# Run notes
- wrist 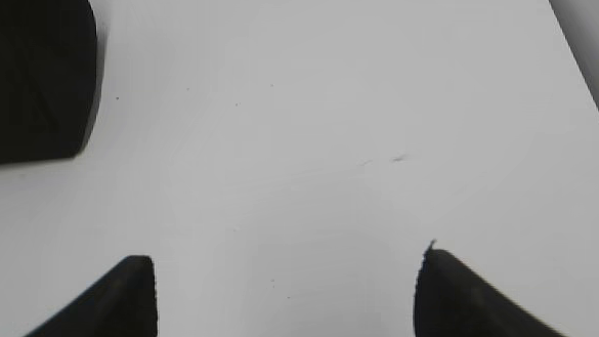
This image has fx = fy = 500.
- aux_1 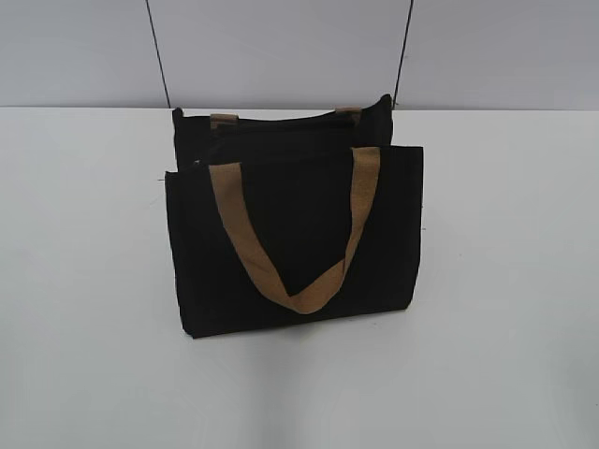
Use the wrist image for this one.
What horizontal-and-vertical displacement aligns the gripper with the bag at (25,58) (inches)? 6 in to the left, 1 in up
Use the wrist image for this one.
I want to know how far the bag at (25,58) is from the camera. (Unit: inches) Approx. 13 in
